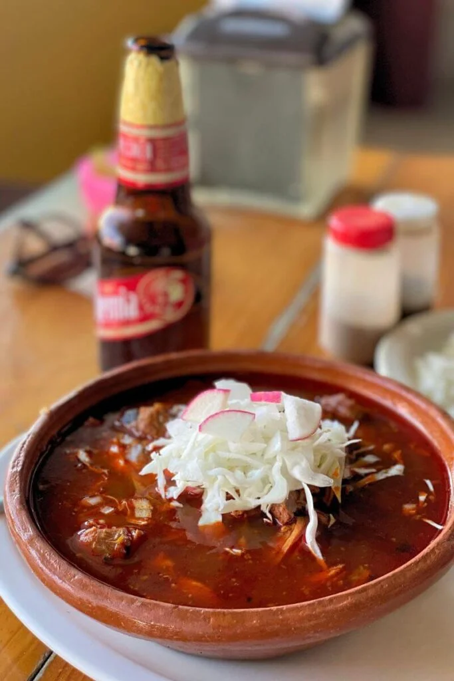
[request] the salt shaker seen at 359,283 how wide
I need it in m.
[reply] 0.053
[request] How wide does the beer bottle seen at 151,222 measure (m)?
[reply] 0.067
[request] What's the camera depth reading for the beer bottle seen at 151,222 (m)?
[reply] 0.775
[request] How far does the chunk of pork meat seen at 111,541 extend at its longest (m)?
[reply] 0.032
